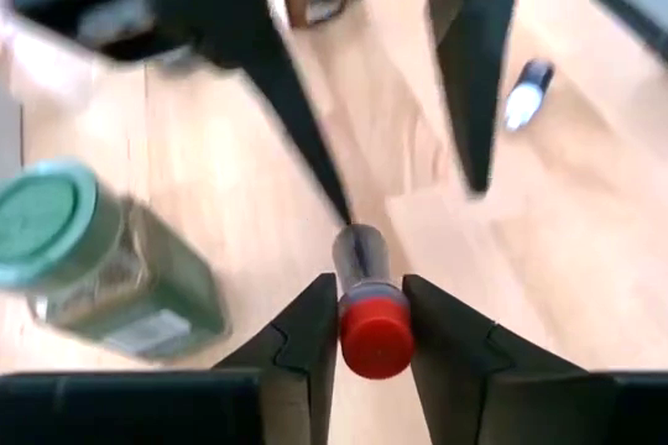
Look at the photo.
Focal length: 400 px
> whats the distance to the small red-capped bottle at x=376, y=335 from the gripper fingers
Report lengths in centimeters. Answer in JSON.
{"result_cm": 2.6}
